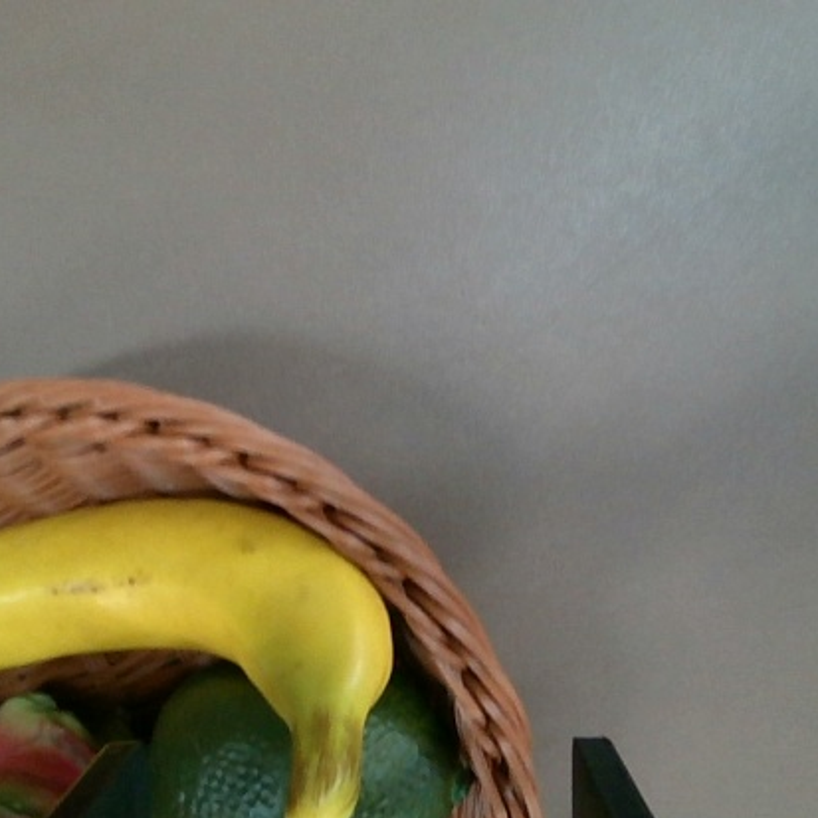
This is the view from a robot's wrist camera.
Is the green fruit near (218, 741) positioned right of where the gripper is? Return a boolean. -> false
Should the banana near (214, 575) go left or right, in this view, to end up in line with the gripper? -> right
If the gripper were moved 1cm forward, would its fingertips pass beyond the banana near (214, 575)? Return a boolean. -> false
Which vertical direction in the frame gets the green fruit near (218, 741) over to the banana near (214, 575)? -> up
